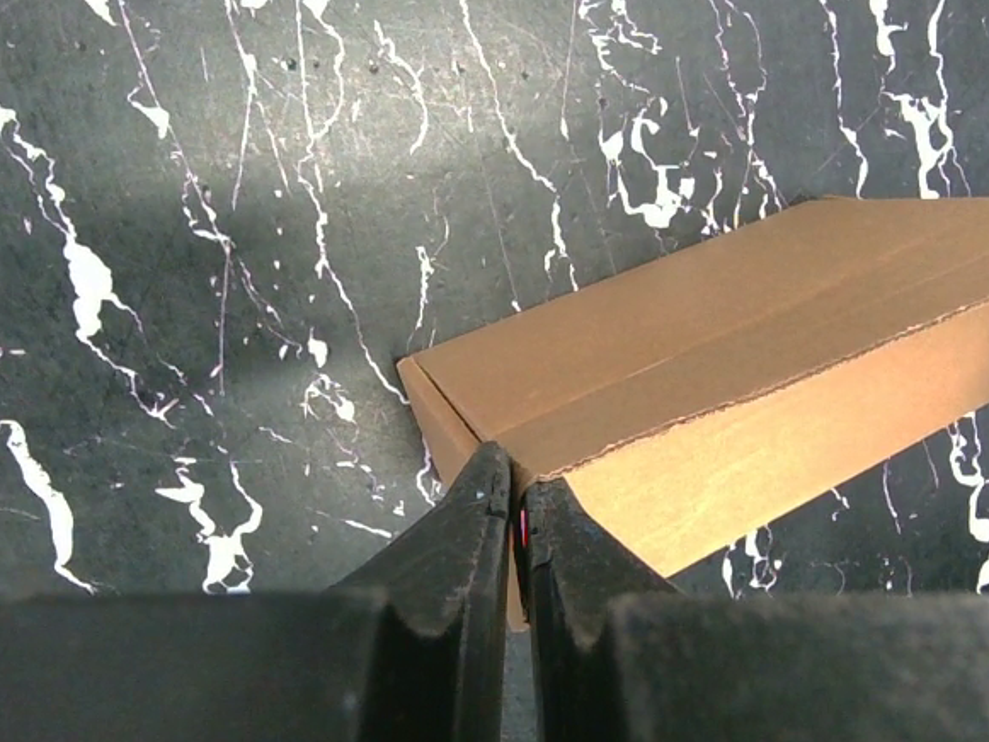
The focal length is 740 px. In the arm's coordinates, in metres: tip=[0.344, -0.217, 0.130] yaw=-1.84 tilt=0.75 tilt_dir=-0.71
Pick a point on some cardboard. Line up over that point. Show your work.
Cardboard: pixel (708, 385)
Spot straight below the gripper: (463, 413)
Gap right in the image ≈ 0.037 m
Gap up in the image ≈ 0.014 m
Image right, in the arm's axes = (cos(yaw), sin(yaw)) = (cos(-1.84), sin(-1.84)) = (-0.266, -0.964)
Image up, in the arm's axes = (-sin(yaw), cos(yaw)) = (0.964, -0.266)
Move = gap right × image right + gap up × image up = 0.037 × (-0.266, -0.964) + 0.014 × (0.964, -0.266) = (0.004, -0.039) m
New position = tip + move = (0.344, -0.217) + (0.004, -0.039) = (0.348, -0.256) m
Distance to move = √(0.004² + (-0.039)²) = 0.039 m
Lined up already (within 0.02 m)? 0.039 ≥ 0.02, so no
